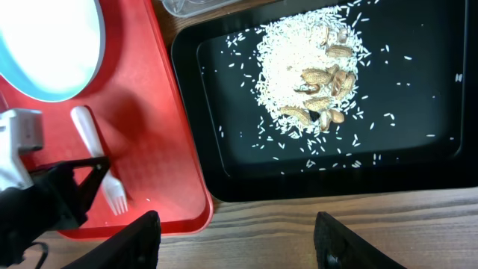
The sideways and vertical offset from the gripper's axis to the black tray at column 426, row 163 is 19.2 cm to the right and 5.7 cm down.
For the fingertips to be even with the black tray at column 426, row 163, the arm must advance 13.9 cm.
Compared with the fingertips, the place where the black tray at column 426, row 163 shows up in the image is higher.
